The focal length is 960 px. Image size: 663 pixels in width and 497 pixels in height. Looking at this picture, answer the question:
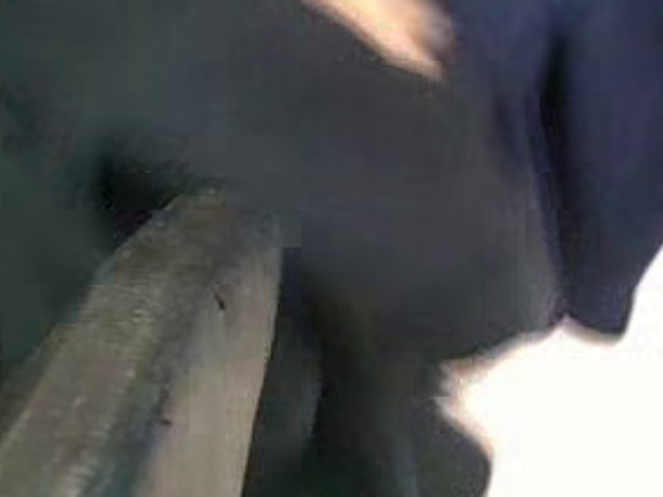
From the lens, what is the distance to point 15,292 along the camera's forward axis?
16.1 cm

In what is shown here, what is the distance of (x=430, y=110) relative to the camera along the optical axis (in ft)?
0.69

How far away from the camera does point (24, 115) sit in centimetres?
18.3

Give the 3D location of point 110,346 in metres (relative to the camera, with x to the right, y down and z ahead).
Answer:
(-0.015, 0.007, 0.069)

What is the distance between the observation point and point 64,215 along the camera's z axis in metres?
0.17

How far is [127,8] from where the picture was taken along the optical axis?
205 millimetres

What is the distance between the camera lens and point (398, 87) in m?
0.21

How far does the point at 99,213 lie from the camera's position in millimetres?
170

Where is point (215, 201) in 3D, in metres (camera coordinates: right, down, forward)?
(-0.011, -0.005, 0.096)

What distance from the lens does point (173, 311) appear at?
0.07 meters

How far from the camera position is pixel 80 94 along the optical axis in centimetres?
18.7
